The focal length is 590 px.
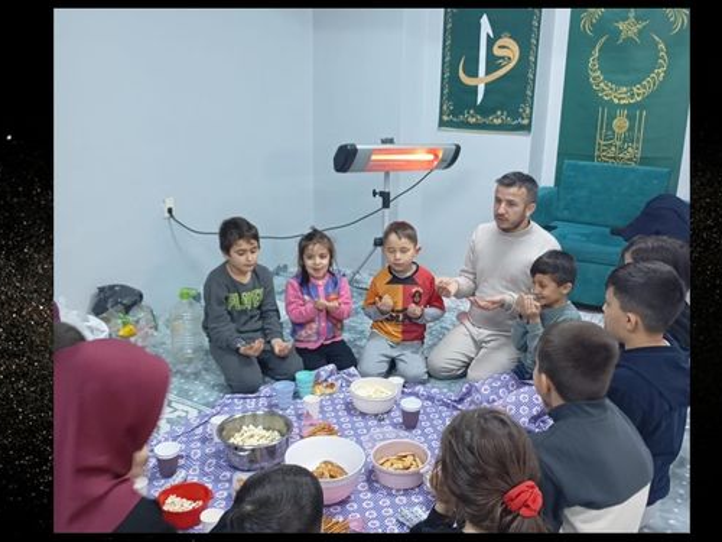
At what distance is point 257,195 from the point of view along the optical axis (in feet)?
10.5

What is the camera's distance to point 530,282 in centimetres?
217

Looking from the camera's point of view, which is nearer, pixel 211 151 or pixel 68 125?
pixel 68 125

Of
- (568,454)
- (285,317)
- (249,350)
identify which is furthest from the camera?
(285,317)

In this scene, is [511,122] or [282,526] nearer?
[282,526]

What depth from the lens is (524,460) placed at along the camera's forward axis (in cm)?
97

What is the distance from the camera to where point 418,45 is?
10.4ft

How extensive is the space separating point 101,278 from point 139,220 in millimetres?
293

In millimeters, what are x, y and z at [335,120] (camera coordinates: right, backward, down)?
(-145, -3410, -865)

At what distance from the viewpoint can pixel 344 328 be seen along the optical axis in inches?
107

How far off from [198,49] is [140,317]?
1.22m

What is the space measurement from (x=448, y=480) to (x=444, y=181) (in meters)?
2.45

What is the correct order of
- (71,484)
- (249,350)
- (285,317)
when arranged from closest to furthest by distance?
(71,484) < (249,350) < (285,317)

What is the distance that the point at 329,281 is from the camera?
2276 millimetres

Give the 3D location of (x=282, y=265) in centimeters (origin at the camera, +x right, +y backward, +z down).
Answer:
(-46, -346, -3)

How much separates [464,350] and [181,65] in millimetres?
1726

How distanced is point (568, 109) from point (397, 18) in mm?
1068

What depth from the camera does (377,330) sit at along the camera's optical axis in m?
2.31

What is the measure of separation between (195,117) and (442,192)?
4.50 feet

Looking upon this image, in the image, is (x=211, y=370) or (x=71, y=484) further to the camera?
(x=211, y=370)

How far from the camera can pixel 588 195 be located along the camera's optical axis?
315 centimetres

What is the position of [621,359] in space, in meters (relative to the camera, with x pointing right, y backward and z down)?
(0.59, -1.34, 0.20)

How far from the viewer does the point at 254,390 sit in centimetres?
210
